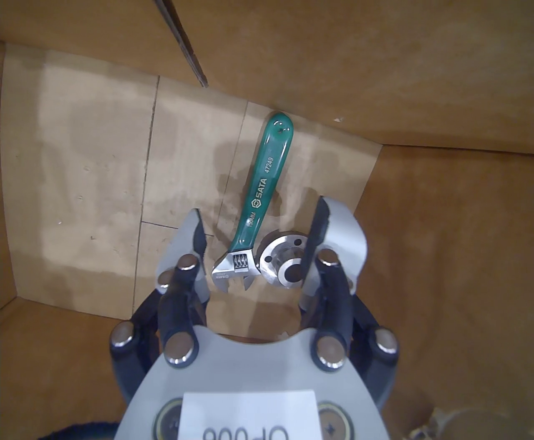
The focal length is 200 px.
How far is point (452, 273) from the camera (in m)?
0.089
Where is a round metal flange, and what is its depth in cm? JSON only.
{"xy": [280, 251], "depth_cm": 17.5}
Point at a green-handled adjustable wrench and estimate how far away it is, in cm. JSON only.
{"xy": [238, 261], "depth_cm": 17.5}
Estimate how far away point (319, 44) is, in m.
0.053
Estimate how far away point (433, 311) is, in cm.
9.3
